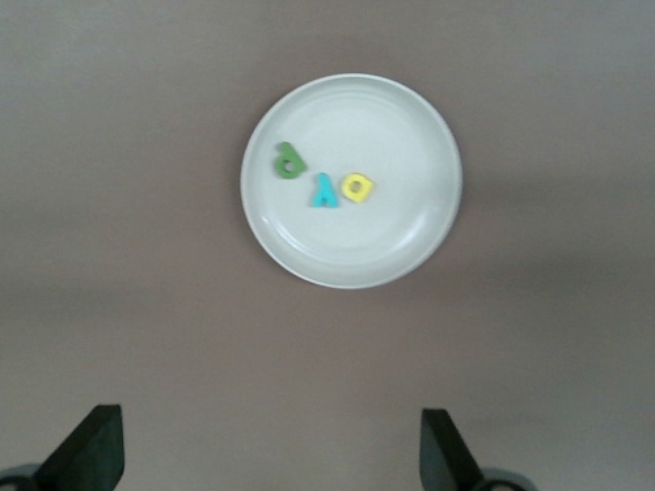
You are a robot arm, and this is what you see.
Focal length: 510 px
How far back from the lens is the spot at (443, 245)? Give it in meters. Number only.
0.506
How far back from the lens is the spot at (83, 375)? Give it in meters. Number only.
0.544
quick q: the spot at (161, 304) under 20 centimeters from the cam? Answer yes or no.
no
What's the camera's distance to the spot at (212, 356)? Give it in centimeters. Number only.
54.0
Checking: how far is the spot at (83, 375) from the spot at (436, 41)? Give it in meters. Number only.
0.496
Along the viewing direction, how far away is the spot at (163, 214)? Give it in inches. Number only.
19.3
